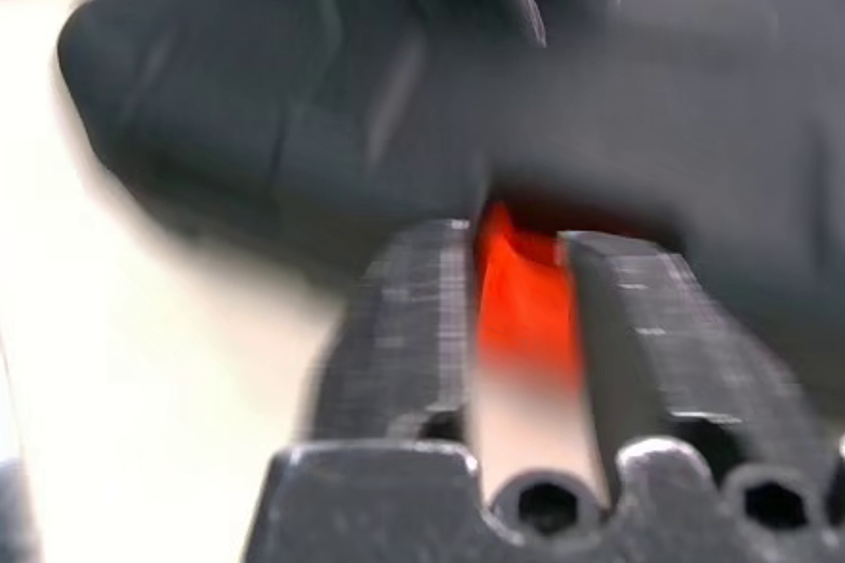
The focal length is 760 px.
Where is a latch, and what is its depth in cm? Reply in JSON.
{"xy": [521, 298], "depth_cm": 12.9}
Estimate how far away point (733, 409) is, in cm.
6.7
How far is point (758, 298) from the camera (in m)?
0.12
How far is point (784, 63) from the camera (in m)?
0.15
